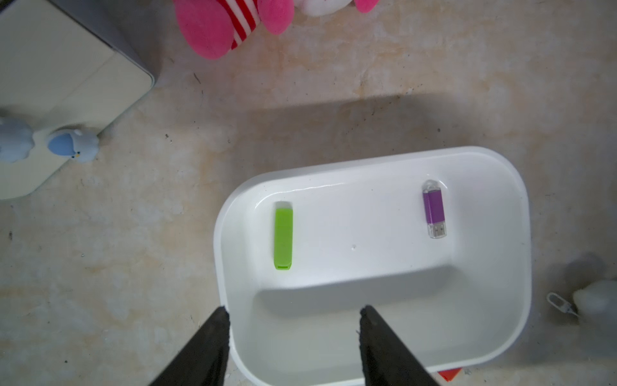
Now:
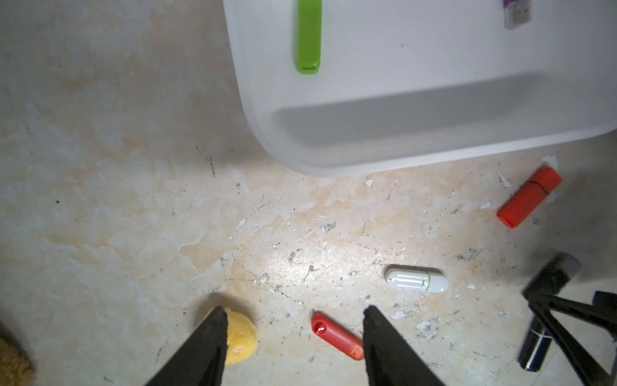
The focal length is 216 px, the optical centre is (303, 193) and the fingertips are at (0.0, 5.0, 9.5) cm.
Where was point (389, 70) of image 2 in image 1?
[345, 263]
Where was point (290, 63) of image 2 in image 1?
[269, 260]
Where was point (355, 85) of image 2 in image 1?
[319, 274]
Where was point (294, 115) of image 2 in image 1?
[269, 298]
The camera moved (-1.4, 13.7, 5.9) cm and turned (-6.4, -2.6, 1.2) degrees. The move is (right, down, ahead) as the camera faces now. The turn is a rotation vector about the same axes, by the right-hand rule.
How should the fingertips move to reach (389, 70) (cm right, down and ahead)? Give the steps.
Match in image 1: (345, 263)
Lens distortion: small, but non-square pixels can throw off triangulation
Estimated depth ≈ 17.5 cm
Right of the camera ≈ 7.1 cm
Down from the camera ≈ -9.3 cm
From the fingertips = (right, down, depth) - fingertips = (7.1, -9.3, 17.5) - (0.0, 5.0, 9.5) = (7.1, -14.3, 8.0) cm
Would closing now pinch that exact spot? no
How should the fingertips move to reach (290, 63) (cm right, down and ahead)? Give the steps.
Match in image 1: (269, 260)
Lens distortion: small, but non-square pixels can throw off triangulation
Estimated depth ≈ 17.4 cm
Right of the camera ≈ -1.0 cm
Down from the camera ≈ -9.7 cm
From the fingertips = (right, down, depth) - fingertips = (-1.0, -9.7, 17.4) - (0.0, 5.0, 9.5) = (-1.0, -14.7, 7.9) cm
Would closing now pinch that exact spot? no
